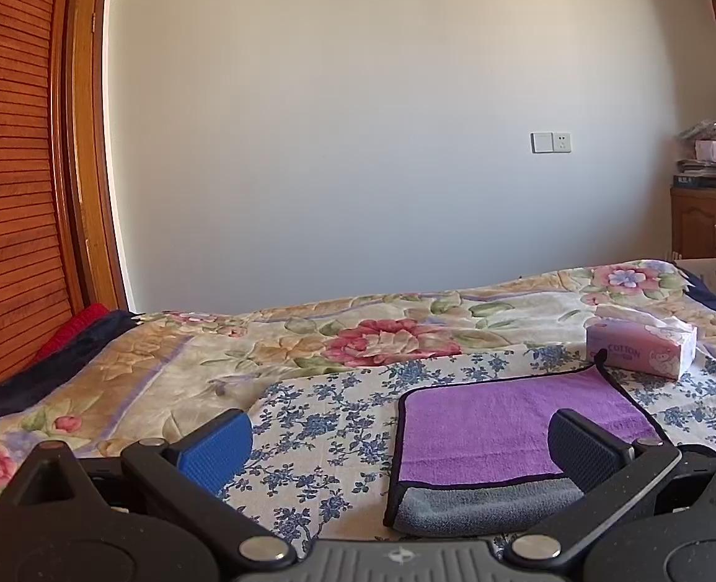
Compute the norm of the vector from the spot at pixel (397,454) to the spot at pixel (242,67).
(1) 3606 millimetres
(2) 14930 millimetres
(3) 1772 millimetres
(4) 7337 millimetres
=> (3) 1772 millimetres
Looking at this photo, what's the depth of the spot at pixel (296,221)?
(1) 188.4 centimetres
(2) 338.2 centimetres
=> (1) 188.4 centimetres
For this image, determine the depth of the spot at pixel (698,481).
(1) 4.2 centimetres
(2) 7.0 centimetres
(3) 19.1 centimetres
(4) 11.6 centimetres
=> (2) 7.0 centimetres
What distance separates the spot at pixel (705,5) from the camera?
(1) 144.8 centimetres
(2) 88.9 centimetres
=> (1) 144.8 centimetres
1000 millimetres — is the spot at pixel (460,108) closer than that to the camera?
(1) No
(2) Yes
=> (1) No
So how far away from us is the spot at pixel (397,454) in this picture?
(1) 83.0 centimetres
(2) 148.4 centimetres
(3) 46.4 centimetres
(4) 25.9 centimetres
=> (3) 46.4 centimetres
